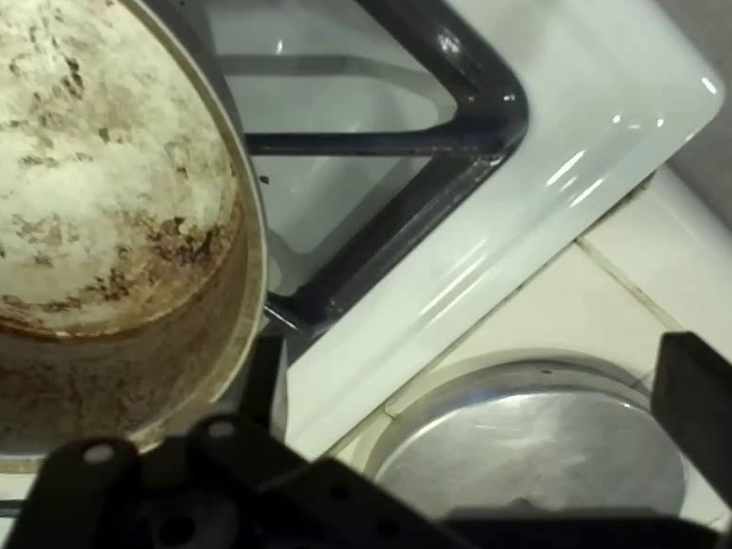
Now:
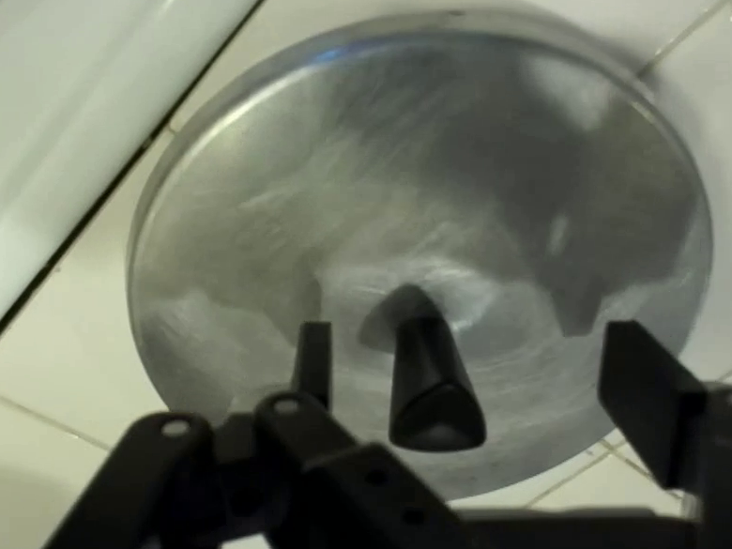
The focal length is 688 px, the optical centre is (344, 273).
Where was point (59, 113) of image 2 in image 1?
[321, 404]
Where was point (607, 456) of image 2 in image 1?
out of view
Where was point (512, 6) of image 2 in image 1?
[568, 352]
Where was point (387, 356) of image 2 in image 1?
hidden
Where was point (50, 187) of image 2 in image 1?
[308, 439]
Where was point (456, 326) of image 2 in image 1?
hidden
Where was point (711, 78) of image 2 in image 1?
hidden
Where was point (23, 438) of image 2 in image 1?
out of view
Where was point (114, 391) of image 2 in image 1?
out of view
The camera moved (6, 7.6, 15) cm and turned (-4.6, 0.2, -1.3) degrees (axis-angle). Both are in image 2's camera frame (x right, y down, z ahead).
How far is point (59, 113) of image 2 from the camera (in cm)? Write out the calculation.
In image 1: (321, 404)
Lens distortion: small
Corrected for the turn = (321, 404) rotated by (4.6, -0.2, 1.3) degrees = (317, 347)
Shift in x = 317 − 59 = 258 px
Pixels from centre = 317 − 344 = -27 px
Depth = (focal length × move right − pixels from centre × move ahead) / shift = (688 × 6 − (-27) × 15) / 258 = (4128 − (-405)) / 258 = 4533 / 258 = 17.6 cm
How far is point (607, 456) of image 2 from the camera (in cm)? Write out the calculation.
In image 1: out of view, so can't triangulate
Depth ≈ 25.5 cm
